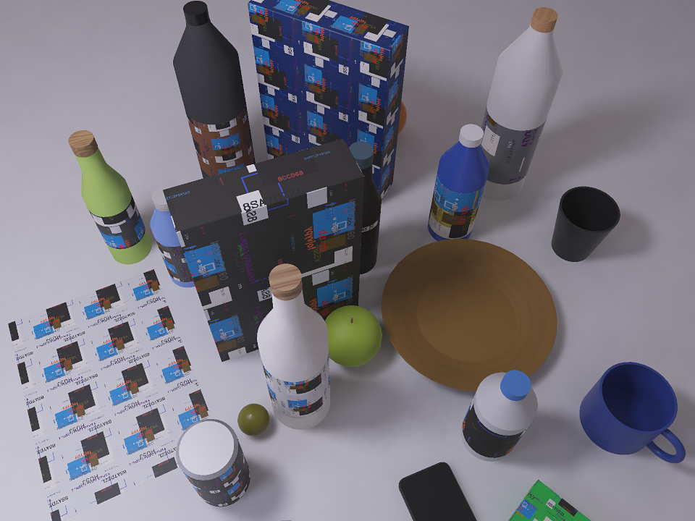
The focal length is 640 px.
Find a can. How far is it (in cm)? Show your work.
Pixel: (213, 462)
Edge pixels: (187, 476), (241, 449)
Span in pixels = √((241 − 187)² + (476 − 449)²) = 60 px
True span ≈ 6.1 cm
Distance from the camera = focal length × true span / span in pixels = 640 × 6.1 / 60 = 65.1 cm
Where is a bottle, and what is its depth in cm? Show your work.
Pixel: (520, 105)
Edge pixels: (489, 93), (548, 114)
Span in pixels = √((548 − 489)² + (114 − 93)²) = 63 px
True span ≈ 8.6 cm
Distance from the camera = focal length × true span / span in pixels = 640 × 8.6 / 63 = 87.4 cm
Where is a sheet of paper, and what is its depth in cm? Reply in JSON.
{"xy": [105, 391], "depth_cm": 84.5}
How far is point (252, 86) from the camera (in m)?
1.181
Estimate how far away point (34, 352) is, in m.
0.876
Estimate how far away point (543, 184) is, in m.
1.055
